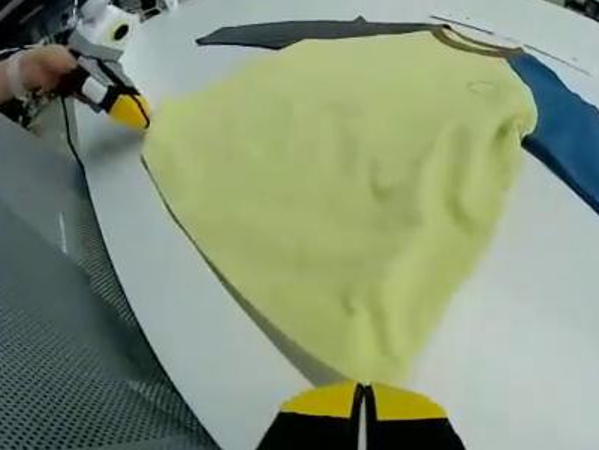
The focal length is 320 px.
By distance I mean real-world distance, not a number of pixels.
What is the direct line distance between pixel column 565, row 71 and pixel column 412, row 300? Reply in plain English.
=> Approximately 40.5 cm.
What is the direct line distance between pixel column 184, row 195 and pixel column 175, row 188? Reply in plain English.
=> Approximately 1.7 cm.
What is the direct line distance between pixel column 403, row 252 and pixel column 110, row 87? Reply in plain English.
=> Approximately 35.0 cm.
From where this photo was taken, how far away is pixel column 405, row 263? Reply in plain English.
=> The depth is 16.4 cm.
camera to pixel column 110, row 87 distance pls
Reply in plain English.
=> Its depth is about 29.0 cm.
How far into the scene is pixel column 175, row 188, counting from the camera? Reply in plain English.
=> The camera is 25.4 cm from pixel column 175, row 188.
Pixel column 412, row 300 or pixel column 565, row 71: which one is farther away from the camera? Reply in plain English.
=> Pixel column 565, row 71 is further away.
